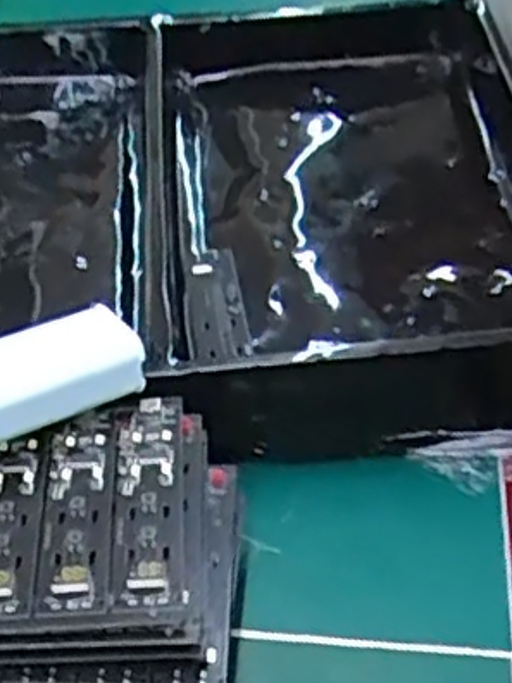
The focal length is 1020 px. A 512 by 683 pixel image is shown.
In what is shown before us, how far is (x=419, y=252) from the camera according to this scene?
0.491m

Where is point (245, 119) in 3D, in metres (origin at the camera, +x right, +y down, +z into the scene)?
(-0.007, -0.127, 0.608)

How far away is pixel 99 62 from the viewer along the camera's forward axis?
1.939 ft

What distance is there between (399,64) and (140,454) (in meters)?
0.331

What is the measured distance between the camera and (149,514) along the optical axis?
1.134ft

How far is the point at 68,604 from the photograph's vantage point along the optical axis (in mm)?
319

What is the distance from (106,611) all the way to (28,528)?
0.151ft

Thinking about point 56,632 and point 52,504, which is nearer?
point 56,632

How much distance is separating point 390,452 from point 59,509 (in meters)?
0.161

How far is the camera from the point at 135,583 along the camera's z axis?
12.61 inches

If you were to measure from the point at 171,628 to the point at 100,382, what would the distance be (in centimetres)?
9.9

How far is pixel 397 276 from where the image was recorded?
1.566 feet

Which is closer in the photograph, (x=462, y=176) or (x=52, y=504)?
(x=52, y=504)

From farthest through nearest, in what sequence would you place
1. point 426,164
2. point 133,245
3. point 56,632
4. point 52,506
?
point 426,164 > point 133,245 > point 52,506 > point 56,632

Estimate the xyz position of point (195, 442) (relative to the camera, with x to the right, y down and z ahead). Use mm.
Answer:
(-23, 38, 381)

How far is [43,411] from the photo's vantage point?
1.189 ft

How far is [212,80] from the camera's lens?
1.993ft

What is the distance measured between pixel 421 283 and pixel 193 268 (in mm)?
105

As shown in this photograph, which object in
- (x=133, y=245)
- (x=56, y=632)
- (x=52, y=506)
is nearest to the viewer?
(x=56, y=632)

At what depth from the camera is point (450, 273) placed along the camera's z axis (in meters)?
0.482

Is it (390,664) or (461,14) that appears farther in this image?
(461,14)

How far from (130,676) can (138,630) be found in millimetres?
19

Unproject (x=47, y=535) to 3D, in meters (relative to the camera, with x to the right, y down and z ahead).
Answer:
(-0.072, 0.067, 0.342)
